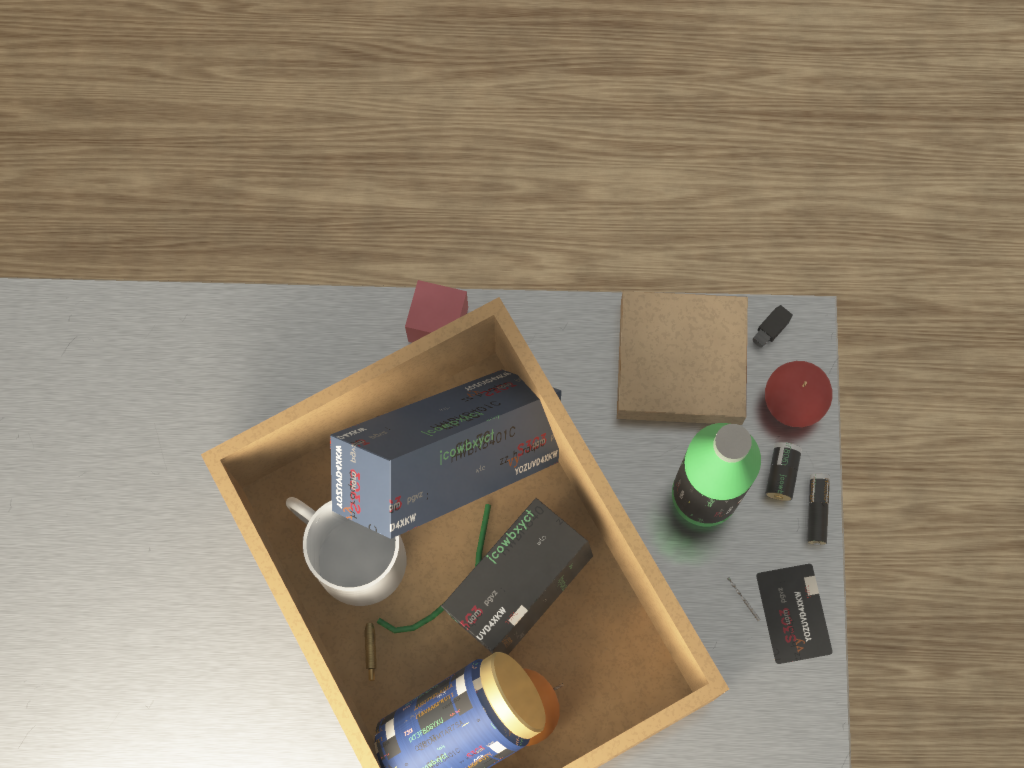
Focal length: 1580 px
1. Depth estimate for the battery seen at (818, 508), please. (in meters)
1.48
2. How far into the scene is the mug seen at (349, 555), counting from the camera (meters)?
1.48
3. what depth is the card seen at (794, 613) at
(in meters)
1.47
